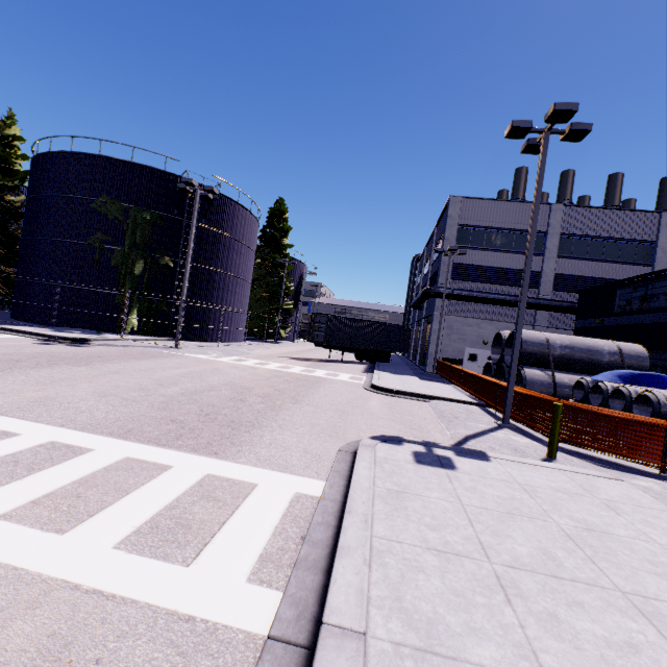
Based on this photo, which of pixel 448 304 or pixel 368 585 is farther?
pixel 448 304

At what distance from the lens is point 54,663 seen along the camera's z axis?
2.22 meters

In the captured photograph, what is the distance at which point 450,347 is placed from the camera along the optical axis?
92.8 ft

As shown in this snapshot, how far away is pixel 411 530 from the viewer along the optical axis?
3.89 m

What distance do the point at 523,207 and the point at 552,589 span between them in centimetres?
3079

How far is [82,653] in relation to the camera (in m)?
2.30

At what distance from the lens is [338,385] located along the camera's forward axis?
1566 centimetres

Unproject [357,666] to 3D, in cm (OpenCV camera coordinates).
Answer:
(16, 218, 219)

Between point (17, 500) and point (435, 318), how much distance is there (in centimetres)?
2754

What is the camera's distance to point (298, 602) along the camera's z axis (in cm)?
289

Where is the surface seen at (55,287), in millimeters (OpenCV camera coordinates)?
(-19337, -3229, 23219)

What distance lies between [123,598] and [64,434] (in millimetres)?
4357

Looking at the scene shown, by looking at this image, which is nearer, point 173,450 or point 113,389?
point 173,450

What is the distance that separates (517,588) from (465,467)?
10.4ft

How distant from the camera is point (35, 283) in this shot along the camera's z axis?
23.6 meters

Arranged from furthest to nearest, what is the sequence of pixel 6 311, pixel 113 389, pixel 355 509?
pixel 6 311 → pixel 113 389 → pixel 355 509

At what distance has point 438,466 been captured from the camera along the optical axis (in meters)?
6.11

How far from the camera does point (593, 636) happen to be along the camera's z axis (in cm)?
273

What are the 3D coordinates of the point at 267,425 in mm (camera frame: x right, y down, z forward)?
(-1584, 2208, 7984)

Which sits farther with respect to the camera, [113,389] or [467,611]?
[113,389]

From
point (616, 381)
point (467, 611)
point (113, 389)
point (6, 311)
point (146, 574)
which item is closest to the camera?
point (467, 611)

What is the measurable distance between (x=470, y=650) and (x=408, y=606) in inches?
20.1

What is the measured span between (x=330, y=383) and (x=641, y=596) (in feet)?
42.9
